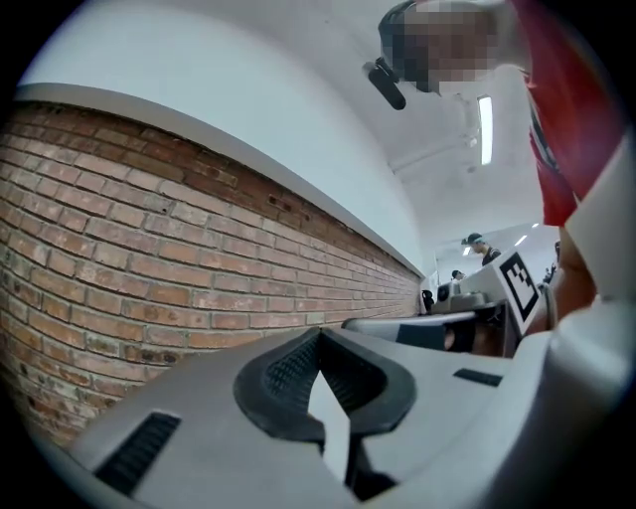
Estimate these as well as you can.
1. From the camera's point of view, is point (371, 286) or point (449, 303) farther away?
point (371, 286)
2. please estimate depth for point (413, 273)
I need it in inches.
around 97.5 inches
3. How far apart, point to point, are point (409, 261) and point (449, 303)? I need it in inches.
around 73.6 inches
